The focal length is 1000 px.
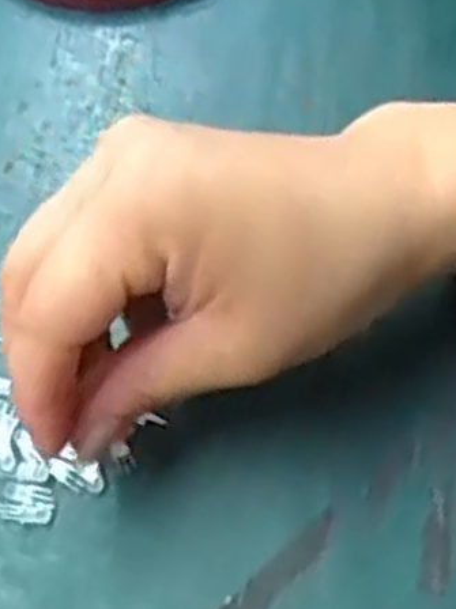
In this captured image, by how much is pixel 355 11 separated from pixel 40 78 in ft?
0.391

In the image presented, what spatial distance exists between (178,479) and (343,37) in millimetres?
178

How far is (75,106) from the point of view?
0.368 meters

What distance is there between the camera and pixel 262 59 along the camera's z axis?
0.376 metres

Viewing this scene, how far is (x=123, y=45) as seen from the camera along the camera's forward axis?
0.378 metres

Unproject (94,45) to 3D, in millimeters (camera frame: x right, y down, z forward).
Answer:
(-49, -95, 379)

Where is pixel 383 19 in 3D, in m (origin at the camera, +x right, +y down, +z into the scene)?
(0.058, -0.106, 0.377)

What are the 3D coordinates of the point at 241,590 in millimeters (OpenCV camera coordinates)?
(4, 83, 286)

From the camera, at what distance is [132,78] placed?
0.373 metres

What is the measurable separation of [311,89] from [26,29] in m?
0.110

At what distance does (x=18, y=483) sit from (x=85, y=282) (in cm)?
9.3

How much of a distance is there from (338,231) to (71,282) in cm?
6.5

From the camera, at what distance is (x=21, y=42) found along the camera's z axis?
38.5 centimetres

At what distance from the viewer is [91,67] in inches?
14.72

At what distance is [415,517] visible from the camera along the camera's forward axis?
0.955ft

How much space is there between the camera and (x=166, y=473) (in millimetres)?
302

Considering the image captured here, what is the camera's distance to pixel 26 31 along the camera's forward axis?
0.387 m
